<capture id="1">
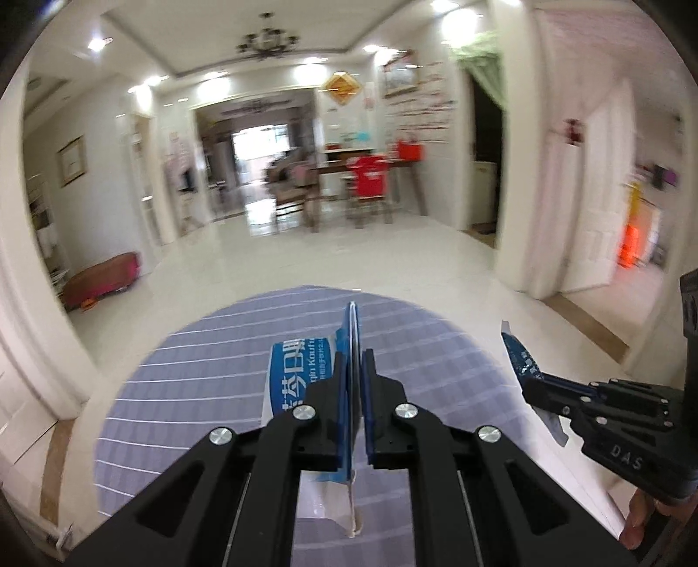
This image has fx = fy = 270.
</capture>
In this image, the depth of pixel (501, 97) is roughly 1.43 m.
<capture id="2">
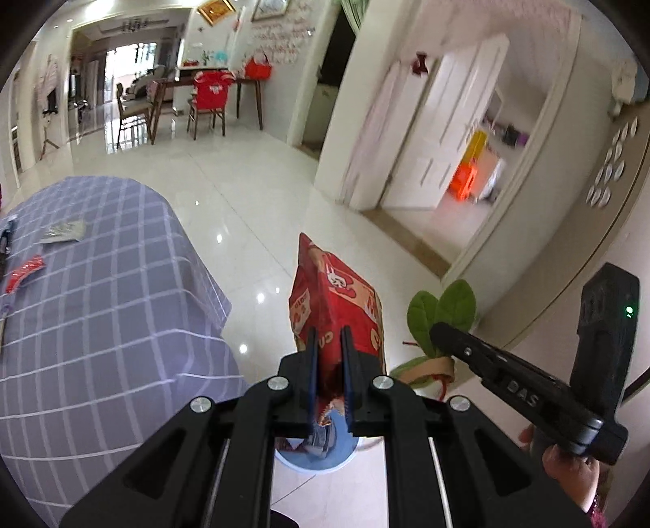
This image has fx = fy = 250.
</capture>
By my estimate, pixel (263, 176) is 1.77 m from the camera.
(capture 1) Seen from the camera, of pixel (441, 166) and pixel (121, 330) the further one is pixel (441, 166).
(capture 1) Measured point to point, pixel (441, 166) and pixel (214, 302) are 2.50 m apart.
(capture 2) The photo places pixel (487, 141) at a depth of 2.21 m.
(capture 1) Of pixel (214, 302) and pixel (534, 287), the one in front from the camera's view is pixel (534, 287).
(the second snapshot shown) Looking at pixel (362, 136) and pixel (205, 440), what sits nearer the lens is pixel (205, 440).
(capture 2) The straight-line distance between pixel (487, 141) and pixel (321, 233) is 2.46 m.
